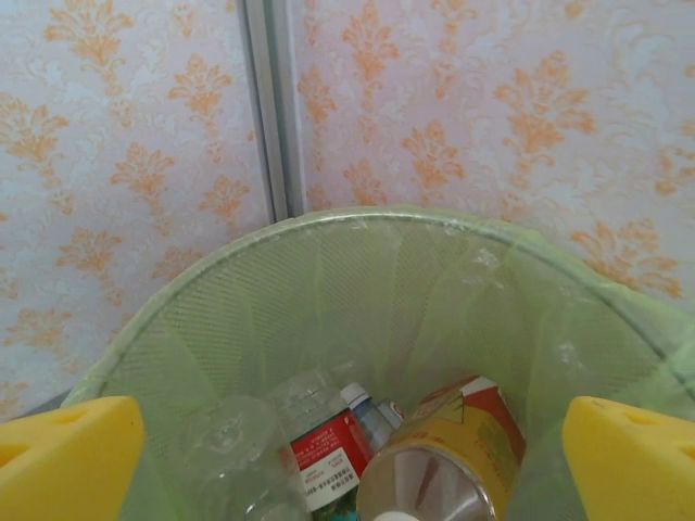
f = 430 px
<question>Would a leftward sideways sweep of the gripper, in the camera's view, be the direction that could clip the aluminium post at (272, 109)? Format: JSON</question>
<answer>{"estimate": "yes"}</answer>
<question>Counting everything to the gripper's right as seen by the camera, is the aluminium post at (272, 109) one of the things counted? Format: JSON</question>
<answer>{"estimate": "no"}</answer>
